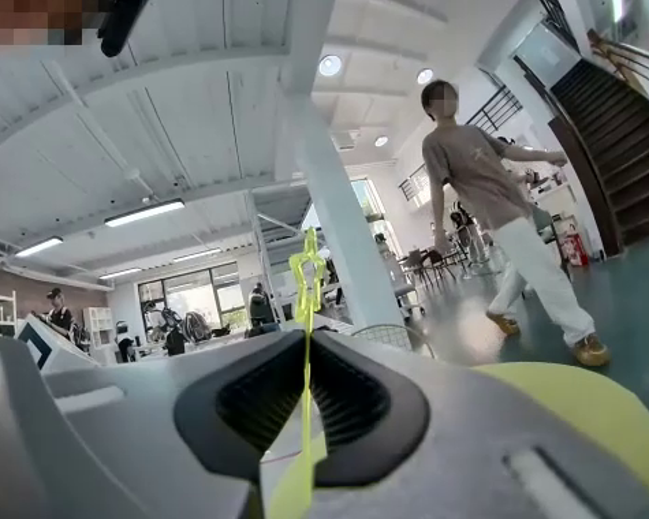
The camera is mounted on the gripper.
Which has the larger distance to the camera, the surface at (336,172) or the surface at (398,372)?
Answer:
The surface at (336,172).
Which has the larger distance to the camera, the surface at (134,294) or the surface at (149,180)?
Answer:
The surface at (134,294).
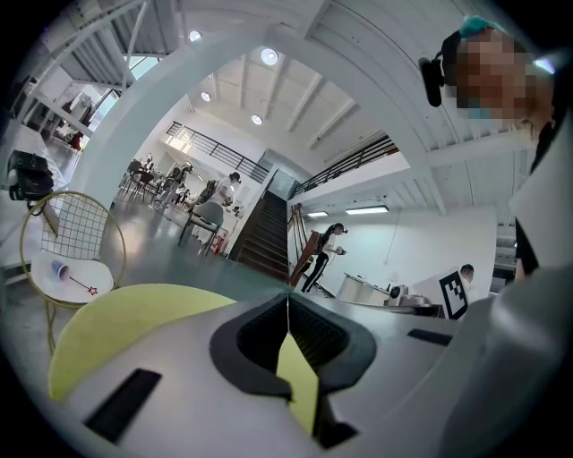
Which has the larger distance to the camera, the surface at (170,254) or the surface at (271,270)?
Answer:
The surface at (271,270).
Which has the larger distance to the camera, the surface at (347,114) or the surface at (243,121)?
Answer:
The surface at (243,121).
